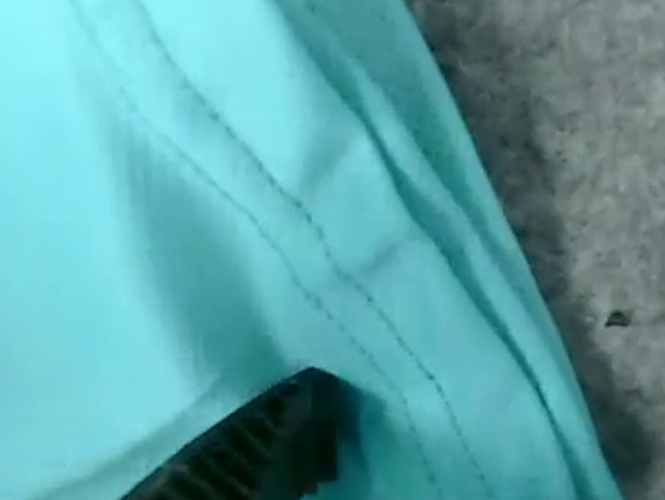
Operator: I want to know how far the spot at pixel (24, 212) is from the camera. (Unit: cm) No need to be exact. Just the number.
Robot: 12
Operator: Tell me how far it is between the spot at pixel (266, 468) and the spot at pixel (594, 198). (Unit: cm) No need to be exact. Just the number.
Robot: 6
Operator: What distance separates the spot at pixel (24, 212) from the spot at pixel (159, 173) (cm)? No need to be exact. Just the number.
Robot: 2
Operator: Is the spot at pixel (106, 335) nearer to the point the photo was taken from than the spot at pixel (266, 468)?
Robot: No
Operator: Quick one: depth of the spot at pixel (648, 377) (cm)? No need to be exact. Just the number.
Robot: 11
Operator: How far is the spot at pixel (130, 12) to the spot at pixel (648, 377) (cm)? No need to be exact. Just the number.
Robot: 9
